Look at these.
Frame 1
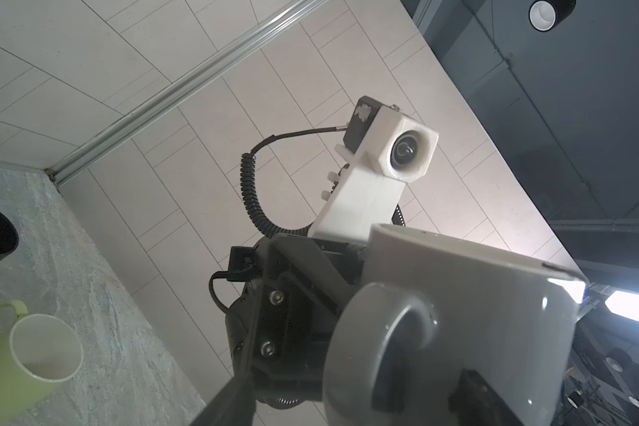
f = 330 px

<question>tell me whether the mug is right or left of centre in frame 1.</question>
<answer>right</answer>
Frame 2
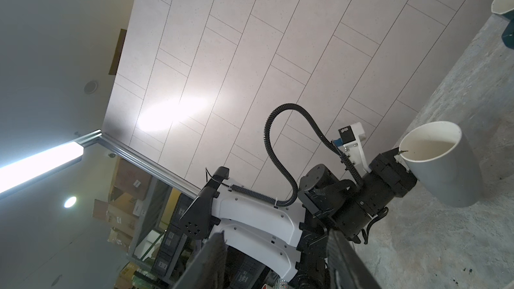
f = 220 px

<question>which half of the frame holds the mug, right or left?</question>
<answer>right</answer>
